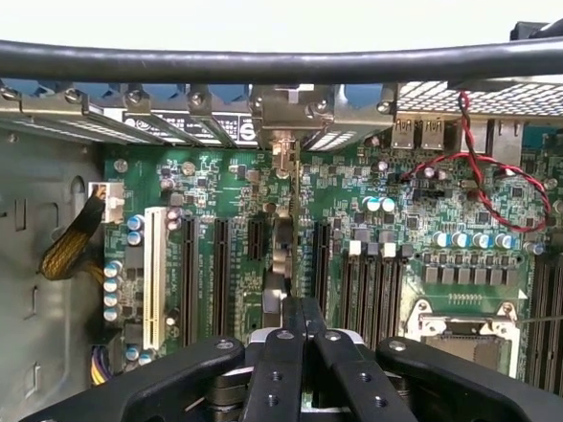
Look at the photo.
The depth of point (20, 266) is 16.6 cm.
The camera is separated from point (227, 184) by 23.4 cm.
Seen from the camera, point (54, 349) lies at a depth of 19.6 cm.
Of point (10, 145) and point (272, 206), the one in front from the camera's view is point (10, 145).
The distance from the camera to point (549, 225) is 24.3 cm.
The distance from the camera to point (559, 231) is 24.4 cm.
